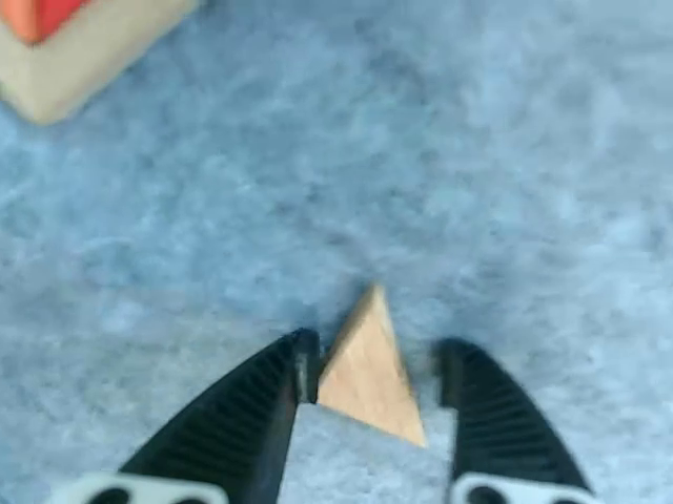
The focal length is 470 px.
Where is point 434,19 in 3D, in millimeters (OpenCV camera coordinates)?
(15, -39, 80)

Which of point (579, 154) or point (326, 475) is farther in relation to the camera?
point (326, 475)

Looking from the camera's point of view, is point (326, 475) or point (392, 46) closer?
point (392, 46)

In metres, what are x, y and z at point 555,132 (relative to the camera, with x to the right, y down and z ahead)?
(0.038, -0.022, 0.087)

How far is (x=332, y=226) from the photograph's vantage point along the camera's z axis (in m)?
0.096

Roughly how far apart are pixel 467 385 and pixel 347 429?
0.039m

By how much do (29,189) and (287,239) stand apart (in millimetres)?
52

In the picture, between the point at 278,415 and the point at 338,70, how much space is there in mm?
67

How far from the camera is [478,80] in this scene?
0.276 ft

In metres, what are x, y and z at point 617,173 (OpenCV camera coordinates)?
(0.051, -0.015, 0.090)

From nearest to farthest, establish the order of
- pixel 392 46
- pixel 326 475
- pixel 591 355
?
pixel 392 46, pixel 591 355, pixel 326 475

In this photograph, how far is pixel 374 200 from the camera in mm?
93

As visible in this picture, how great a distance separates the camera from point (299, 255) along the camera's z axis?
0.099 meters

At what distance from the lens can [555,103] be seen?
0.280 ft

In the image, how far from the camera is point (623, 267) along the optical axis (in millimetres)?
98

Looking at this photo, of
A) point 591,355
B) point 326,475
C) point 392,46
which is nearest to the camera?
point 392,46

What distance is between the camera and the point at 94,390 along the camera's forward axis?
4.67 inches

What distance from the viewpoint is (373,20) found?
0.265ft

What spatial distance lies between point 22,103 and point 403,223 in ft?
0.236

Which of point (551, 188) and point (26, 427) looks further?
point (26, 427)

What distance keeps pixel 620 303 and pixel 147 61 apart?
0.346ft

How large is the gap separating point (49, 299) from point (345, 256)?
67 millimetres

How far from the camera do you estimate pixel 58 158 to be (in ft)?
0.305
